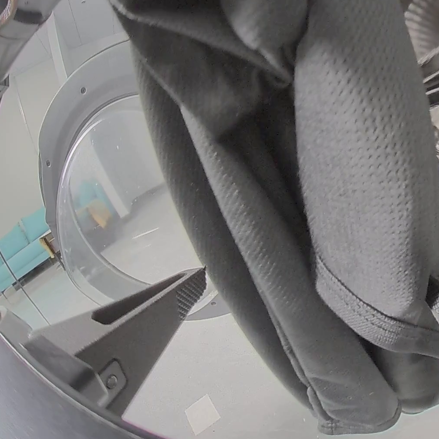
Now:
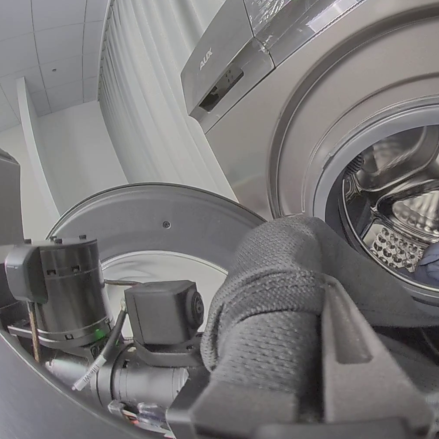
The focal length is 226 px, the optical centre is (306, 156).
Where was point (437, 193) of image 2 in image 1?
out of view
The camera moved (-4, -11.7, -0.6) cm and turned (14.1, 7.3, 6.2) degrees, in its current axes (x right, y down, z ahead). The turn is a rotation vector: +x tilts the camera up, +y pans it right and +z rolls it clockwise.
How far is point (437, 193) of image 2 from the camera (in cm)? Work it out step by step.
Same point in image 1: out of view, so can't triangulate
Depth ≈ 47.4 cm
